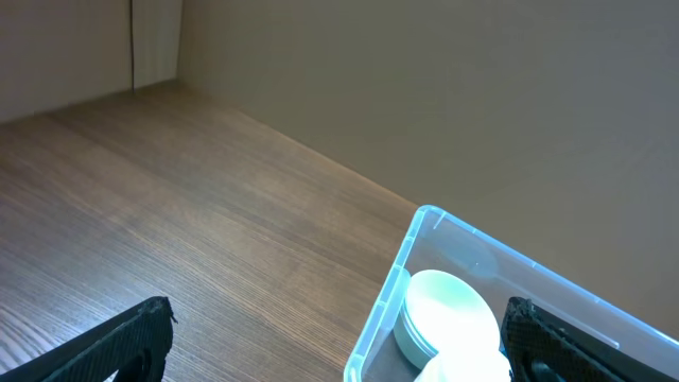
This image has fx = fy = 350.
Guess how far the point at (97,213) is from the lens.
424mm
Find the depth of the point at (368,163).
677mm
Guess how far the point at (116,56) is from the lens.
601mm
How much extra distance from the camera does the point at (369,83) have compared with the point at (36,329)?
293mm
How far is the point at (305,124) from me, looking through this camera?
689mm
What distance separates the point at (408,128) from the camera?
614mm
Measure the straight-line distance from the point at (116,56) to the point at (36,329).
481mm
